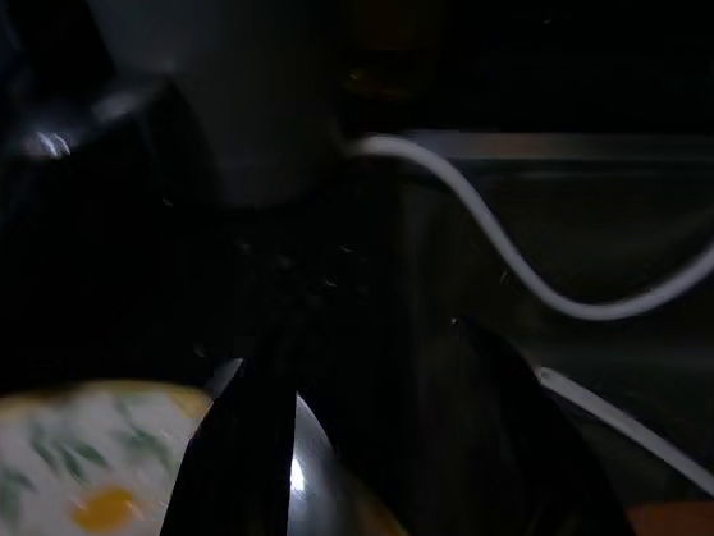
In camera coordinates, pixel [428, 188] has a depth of 349mm.
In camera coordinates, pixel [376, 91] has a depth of 379mm.
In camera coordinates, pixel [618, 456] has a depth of 426mm.
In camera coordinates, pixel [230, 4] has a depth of 206mm.
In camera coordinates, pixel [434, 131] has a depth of 370mm.
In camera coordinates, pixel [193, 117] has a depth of 236mm.
